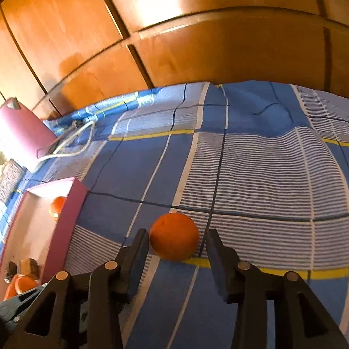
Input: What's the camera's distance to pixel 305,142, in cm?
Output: 14.1
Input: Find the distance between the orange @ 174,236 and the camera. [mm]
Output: 114
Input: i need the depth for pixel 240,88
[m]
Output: 0.246
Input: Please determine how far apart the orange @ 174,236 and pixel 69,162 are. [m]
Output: 0.304
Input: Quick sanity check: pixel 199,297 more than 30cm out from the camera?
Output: No.
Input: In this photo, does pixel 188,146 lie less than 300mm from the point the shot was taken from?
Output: Yes.
